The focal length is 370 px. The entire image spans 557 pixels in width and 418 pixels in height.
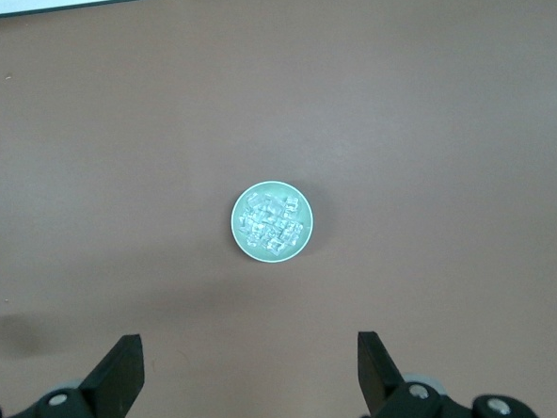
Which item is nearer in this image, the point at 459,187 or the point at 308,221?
the point at 308,221

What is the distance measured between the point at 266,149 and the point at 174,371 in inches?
17.12

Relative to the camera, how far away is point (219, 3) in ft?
2.04

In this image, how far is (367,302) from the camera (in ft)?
2.16

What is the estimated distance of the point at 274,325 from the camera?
65.8 cm

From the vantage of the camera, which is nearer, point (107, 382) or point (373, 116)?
point (107, 382)

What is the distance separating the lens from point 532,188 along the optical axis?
25.70 inches

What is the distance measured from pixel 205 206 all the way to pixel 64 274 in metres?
0.28

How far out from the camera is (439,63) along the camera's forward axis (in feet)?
2.09

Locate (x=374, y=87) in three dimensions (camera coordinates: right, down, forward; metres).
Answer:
(0.169, -0.214, 0.637)

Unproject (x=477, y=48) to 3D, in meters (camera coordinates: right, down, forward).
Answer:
(0.350, -0.283, 0.636)

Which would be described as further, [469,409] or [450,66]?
[450,66]

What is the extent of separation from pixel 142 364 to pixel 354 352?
22.98 inches

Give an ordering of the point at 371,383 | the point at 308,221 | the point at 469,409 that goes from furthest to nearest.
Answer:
the point at 308,221 → the point at 371,383 → the point at 469,409

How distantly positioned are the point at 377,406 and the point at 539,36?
76.5 cm

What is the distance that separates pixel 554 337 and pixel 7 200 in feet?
3.35

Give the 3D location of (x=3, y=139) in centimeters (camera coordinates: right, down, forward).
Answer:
(-48.4, -12.2, 62.9)

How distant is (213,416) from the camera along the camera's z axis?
66.6 centimetres

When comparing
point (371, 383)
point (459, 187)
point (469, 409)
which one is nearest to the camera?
point (469, 409)

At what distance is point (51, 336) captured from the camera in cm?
65.1

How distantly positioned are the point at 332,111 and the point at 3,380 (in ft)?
2.52

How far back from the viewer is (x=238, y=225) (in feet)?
2.01

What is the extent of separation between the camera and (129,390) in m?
0.13
